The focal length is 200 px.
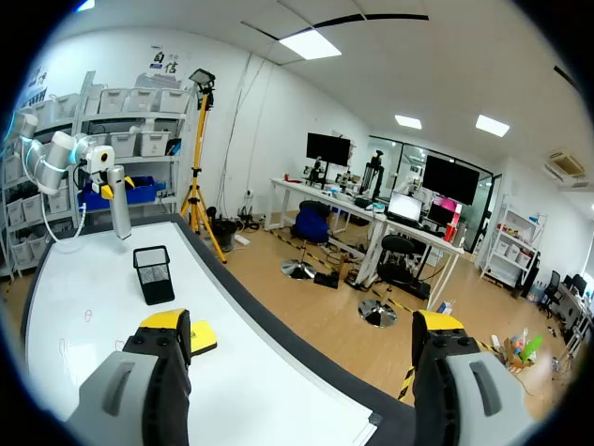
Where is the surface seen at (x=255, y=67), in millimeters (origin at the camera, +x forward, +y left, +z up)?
(2242, 631, 2334)

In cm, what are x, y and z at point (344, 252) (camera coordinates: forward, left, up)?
(266.1, -66.0, -40.0)

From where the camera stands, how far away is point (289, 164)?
3513mm

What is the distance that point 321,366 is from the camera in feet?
0.908

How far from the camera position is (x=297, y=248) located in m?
2.492

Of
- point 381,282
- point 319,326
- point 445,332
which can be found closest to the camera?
point 445,332

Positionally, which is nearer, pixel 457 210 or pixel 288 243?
pixel 457 210

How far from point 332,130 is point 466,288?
409.2 cm

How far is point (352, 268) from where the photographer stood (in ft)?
6.746

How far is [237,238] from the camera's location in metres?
2.355

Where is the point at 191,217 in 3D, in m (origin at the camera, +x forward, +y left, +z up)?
(1.854, 1.092, 0.064)

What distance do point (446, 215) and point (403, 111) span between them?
2.958 metres

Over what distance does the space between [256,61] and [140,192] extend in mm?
2442

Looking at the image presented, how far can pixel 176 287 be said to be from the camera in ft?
1.249

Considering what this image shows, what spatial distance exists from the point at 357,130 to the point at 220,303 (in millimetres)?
5496

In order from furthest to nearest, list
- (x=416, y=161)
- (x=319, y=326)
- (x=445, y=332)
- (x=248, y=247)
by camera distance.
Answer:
1. (x=416, y=161)
2. (x=248, y=247)
3. (x=319, y=326)
4. (x=445, y=332)

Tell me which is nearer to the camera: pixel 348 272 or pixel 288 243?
pixel 348 272

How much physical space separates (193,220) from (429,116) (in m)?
4.408

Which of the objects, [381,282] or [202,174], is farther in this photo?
[202,174]

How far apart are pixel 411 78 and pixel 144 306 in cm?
332.7

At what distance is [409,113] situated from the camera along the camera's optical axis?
317.5cm

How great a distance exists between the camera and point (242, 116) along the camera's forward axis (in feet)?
8.147

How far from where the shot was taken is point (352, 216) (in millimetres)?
4271
